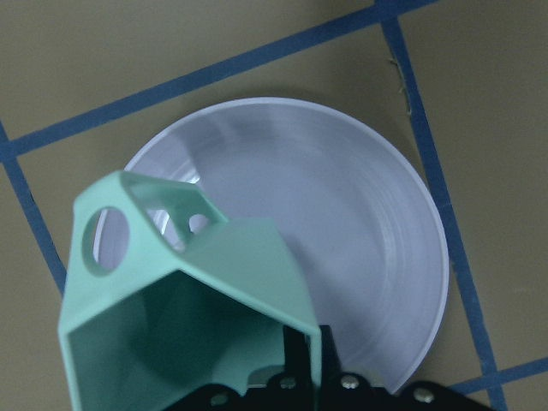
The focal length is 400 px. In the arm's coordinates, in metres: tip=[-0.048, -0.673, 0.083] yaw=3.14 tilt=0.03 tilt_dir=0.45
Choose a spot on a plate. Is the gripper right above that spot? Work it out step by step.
Plate: pixel (343, 206)
Where the gripper would land: (301, 282)
Offset right in the picture ≈ 0.025 m
Offset up in the picture ≈ 0.047 m
Picture right, in the arm's axes = (cos(yaw), sin(yaw)) = (cos(3.14), sin(3.14)) = (-1.000, 0.002)
Picture up, in the arm's axes = (-sin(yaw), cos(yaw)) = (-0.002, -1.000)
Move = offset right × picture right + offset up × picture up = 0.025 × (-1.000, 0.002) + 0.047 × (-0.002, -1.000) = (-0.025, -0.047) m
Target = tip + move = (-0.048, -0.673) + (-0.025, -0.047) = (-0.073, -0.720) m
Distance to move = √((-0.025)² + (-0.047)²) = 0.053 m
Lined up (within 0.02 m)? 0.053 ≥ 0.02, so no
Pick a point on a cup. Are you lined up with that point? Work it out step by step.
Cup: pixel (189, 300)
Where the gripper would land: (301, 282)
Offset right in the picture ≈ -0.060 m
Offset up in the picture ≈ 0.002 m
Picture right, in the arm's axes = (cos(yaw), sin(yaw)) = (cos(3.14), sin(3.14)) = (-1.000, 0.002)
Picture up, in the arm's axes = (-sin(yaw), cos(yaw)) = (-0.002, -1.000)
Move = offset right × picture right + offset up × picture up = -0.060 × (-1.000, 0.002) + 0.002 × (-0.002, -1.000) = (0.060, -0.002) m
Target = tip + move = (-0.048, -0.673) + (0.060, -0.002) = (0.012, -0.675) m
Distance to move = √(0.060² + (-0.002)²) = 0.060 m
Lined up (within 0.02 m)? 0.060 ≥ 0.02, so no
